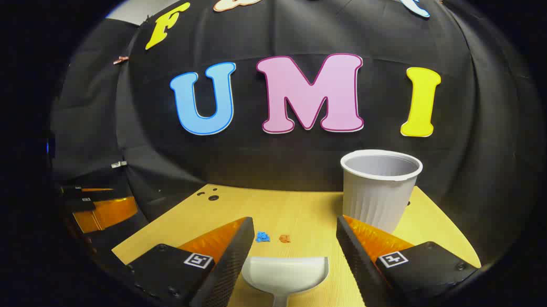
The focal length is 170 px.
For this image, determine the depth of the spot at pixel x=284, y=164. I need it in meters. Answer: 0.660
Report the depth value at the like patterned square at x=198, y=259. I need it in meters. Answer: 0.071
Now find how far the like patterned square at x=198, y=259 is from the spot at pixel x=262, y=153. I need it in meters. Answer: 0.593
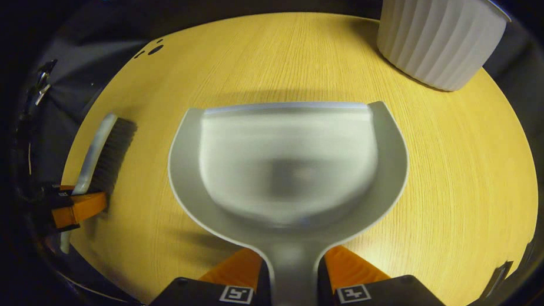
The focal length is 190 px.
For this image, determine the depth of the spot at pixel x=351, y=245. I need it in meters. Answer: 0.149
Report the depth value at the pale grey dustpan at x=287, y=165. I need it in meters. Answer: 0.172
Now find how far the pale grey dustpan at x=287, y=165 is from the spot at pixel x=425, y=95. I need it in meters. Answer: 0.252
